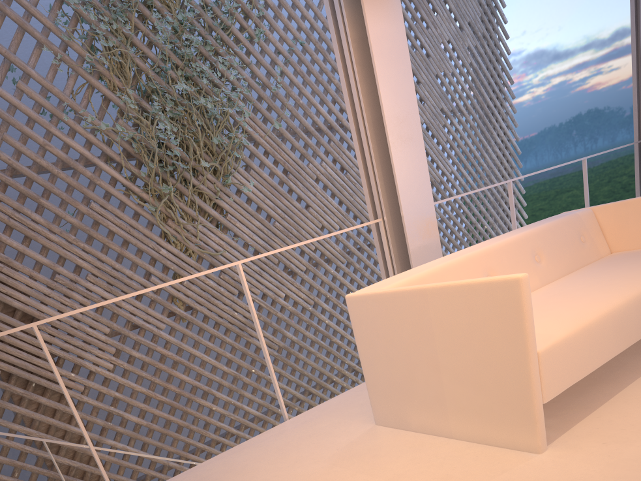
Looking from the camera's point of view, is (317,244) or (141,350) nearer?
(317,244)

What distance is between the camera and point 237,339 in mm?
3274

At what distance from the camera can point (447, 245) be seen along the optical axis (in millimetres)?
4728

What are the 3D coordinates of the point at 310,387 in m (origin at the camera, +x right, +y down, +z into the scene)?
(-0.07, 0.92, 3.51)

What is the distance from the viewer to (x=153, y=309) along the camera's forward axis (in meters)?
2.96

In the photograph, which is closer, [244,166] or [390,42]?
[390,42]

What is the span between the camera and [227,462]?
1376mm

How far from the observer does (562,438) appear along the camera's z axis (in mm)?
1035

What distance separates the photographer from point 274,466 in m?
1.26

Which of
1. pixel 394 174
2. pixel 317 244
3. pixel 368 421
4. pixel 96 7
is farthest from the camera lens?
pixel 317 244

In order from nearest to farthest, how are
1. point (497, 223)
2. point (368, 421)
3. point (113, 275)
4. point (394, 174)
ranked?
point (368, 421), point (394, 174), point (113, 275), point (497, 223)

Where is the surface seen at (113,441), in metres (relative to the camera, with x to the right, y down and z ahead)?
(-1.06, 0.96, 2.59)

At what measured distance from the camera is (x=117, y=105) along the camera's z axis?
3.04 m

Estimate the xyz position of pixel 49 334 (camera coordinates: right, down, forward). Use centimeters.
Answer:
(-128, 42, 259)

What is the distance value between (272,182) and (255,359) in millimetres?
1049

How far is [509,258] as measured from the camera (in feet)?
5.12

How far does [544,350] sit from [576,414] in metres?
0.25

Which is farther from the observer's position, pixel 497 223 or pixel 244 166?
pixel 497 223

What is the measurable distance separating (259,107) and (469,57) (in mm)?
2307

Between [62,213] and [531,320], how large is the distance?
2336 mm

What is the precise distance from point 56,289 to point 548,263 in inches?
83.5

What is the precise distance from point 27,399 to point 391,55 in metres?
2.05

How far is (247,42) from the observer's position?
11.9 feet
